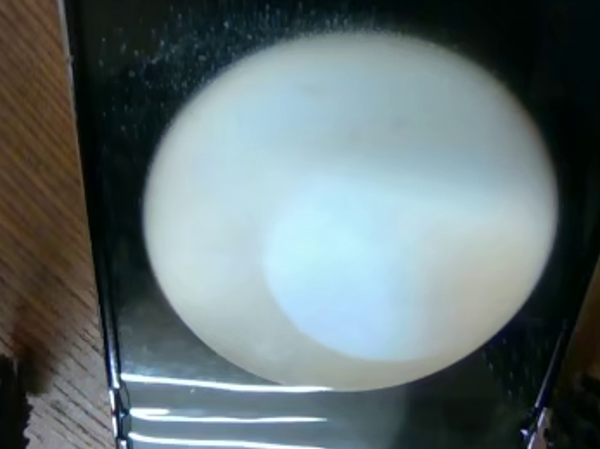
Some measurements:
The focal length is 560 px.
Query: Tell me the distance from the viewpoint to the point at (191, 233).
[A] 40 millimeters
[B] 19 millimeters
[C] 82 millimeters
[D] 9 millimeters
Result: C
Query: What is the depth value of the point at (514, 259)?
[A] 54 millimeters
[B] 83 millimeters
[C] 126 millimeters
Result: B
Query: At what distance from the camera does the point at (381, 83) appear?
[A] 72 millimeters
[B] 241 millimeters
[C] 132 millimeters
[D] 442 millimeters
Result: A
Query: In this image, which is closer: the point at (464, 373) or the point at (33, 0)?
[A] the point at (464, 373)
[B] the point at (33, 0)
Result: B
